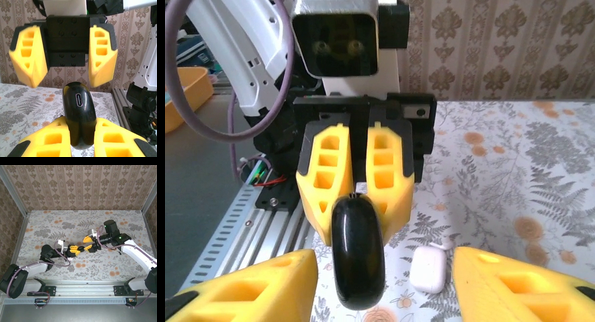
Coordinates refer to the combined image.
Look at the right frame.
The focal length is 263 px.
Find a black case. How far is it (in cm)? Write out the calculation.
Position in the image: (357, 258)
Edge pixels: (332, 253), (383, 250)
Apparent size = sqrt((383 - 332)**2 + (253 - 250)**2) = 51 px
True size ~ 2.0 cm
Depth = focal length * true size / apparent size = 263 * 2.0 / 51 = 10.3 cm
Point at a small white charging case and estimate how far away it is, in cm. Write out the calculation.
Position in the image: (430, 269)
Edge pixels: (425, 291), (430, 246)
Apparent size = sqrt((430 - 425)**2 + (291 - 246)**2) = 45 px
True size ~ 5.6 cm
Depth = focal length * true size / apparent size = 263 * 5.6 / 45 = 32.7 cm
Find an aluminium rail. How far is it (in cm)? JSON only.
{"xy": [253, 229], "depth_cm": 41.7}
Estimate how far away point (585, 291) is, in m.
0.061
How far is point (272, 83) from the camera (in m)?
0.380
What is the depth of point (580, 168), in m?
0.461
